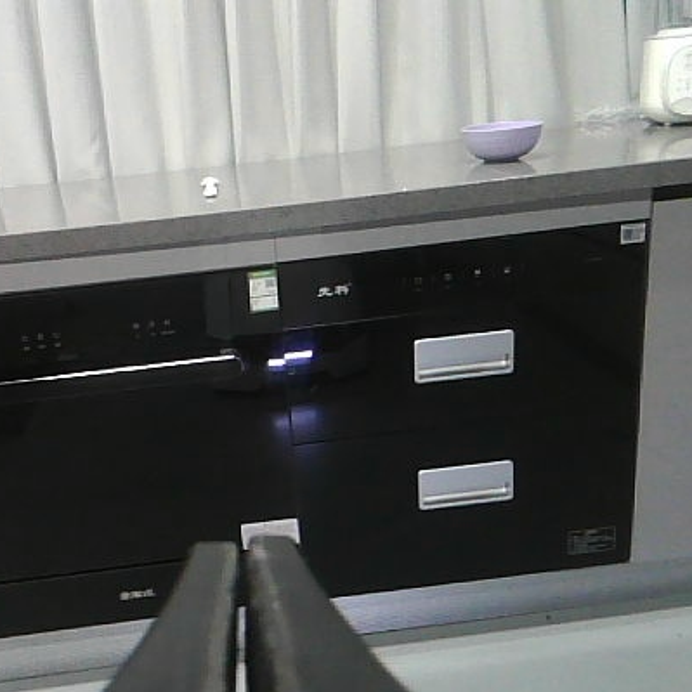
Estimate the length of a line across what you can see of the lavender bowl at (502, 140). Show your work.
Physical size ≈ 11.5 cm
Edges: (466, 143), (538, 139)
Size in the image = √((538 - 466)² + (143 - 139)²) = 72 px
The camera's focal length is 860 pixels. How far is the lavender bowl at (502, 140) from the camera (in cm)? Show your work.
Distance from the camera = focal length × physical size / size in the image = 860 × 11.5 / 72 = 137.4 cm
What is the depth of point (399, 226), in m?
1.32
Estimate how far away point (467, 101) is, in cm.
187.8
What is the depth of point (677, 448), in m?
1.49
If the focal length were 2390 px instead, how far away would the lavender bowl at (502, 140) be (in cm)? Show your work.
Distance from the camera = focal length × physical size / size in the image = 2390 × 11.5 / 72 = 381.7 cm
